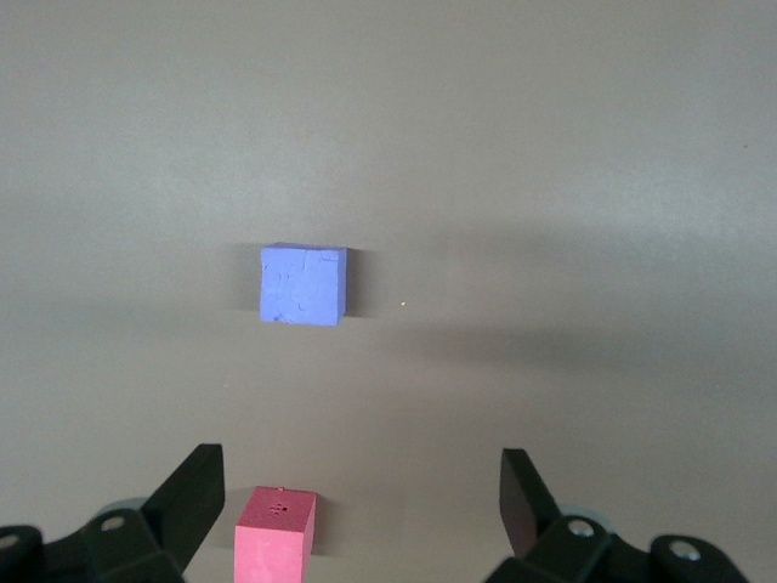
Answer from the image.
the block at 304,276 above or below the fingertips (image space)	above
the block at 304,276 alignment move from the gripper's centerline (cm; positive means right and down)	[-5.8, -6.0]
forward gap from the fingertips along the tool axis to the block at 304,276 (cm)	20.4
